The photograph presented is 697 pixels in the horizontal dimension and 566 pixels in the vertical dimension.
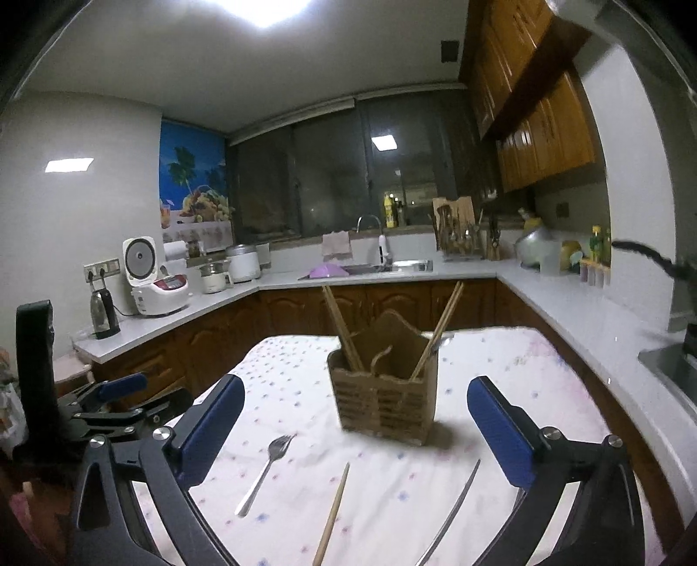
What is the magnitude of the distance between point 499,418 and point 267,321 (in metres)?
1.739

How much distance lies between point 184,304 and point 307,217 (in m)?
1.327

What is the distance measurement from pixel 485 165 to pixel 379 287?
130.9 centimetres

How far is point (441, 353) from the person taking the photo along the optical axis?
605mm

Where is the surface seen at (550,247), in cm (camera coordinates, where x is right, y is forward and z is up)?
(91.1, 98.7, 24.0)

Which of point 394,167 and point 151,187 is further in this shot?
point 394,167

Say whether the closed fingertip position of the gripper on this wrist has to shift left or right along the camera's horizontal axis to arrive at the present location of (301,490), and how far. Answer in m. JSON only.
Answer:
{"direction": "left", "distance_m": 0.069}

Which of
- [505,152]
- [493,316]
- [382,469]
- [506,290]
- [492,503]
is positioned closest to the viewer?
[492,503]

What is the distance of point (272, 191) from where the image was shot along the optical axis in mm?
2233

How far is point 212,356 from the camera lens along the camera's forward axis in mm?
1247

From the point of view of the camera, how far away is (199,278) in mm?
1685

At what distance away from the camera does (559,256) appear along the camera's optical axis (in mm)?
965

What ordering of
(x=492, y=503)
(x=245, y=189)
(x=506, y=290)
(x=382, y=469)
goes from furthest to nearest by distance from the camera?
(x=245, y=189), (x=506, y=290), (x=382, y=469), (x=492, y=503)

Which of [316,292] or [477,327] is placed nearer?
[477,327]

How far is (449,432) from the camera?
1.175 ft

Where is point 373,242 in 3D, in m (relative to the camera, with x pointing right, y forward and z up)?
(0.145, 1.925, 0.413)

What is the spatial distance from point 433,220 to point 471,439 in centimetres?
156.1

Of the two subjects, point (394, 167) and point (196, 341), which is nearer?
point (196, 341)

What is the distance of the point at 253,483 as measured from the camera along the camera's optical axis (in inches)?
11.40

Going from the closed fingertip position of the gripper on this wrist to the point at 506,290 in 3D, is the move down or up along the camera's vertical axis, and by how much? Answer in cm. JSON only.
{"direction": "up", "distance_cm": 7.5}

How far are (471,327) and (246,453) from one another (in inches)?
50.78

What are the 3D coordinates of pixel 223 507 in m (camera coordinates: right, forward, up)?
(-0.170, 0.239, -0.272)

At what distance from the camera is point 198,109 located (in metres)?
1.481

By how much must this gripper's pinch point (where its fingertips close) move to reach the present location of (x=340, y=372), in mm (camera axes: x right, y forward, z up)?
(-20, 242, -67)

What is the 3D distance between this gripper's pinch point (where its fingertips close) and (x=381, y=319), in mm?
268

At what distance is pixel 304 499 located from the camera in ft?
0.874

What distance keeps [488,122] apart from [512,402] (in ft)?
5.633
